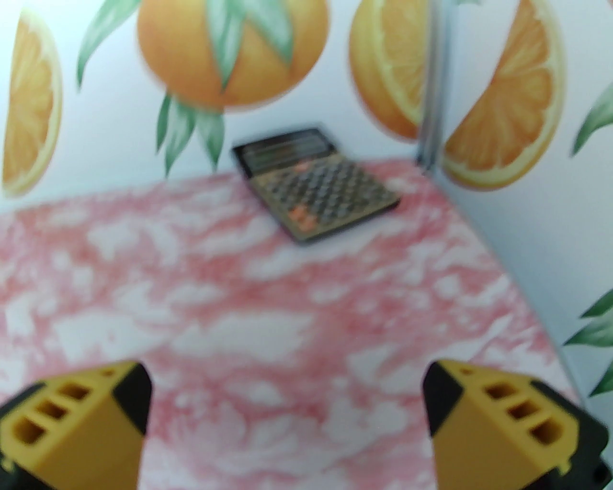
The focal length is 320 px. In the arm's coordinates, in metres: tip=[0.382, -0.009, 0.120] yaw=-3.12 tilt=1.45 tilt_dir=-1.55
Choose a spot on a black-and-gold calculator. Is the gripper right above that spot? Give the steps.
Black-and-gold calculator: at (313, 189)
Where the gripper would land: (298, 469)
Offset right in the image ≈ 0.024 m
Offset up in the image ≈ 0.282 m
Image right, in the arm's axes = (cos(yaw), sin(yaw)) = (cos(-3.12), sin(-3.12)) = (-1.000, -0.022)
Image up, in the arm's axes = (-sin(yaw), cos(yaw)) = (0.022, -1.000)
Move = offset right × image right + offset up × image up = 0.024 × (-1.000, -0.022) + 0.282 × (0.022, -1.000) = (-0.018, -0.283) m
Goal = tip + move = (0.382, -0.009) + (-0.018, -0.283) = (0.364, -0.292) m
Distance to move = √((-0.018)² + (-0.283)²) = 0.284 m
Lined up (within 0.02 m)? 0.284 ≥ 0.02, so no
